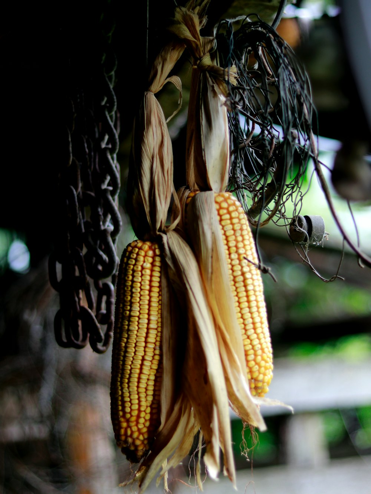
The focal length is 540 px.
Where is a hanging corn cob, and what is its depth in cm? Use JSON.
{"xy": [143, 278], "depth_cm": 45.9}
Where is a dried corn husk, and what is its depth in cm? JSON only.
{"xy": [205, 109], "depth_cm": 46.8}
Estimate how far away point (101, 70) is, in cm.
59.4
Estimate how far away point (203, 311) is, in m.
0.429
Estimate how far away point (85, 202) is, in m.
0.645
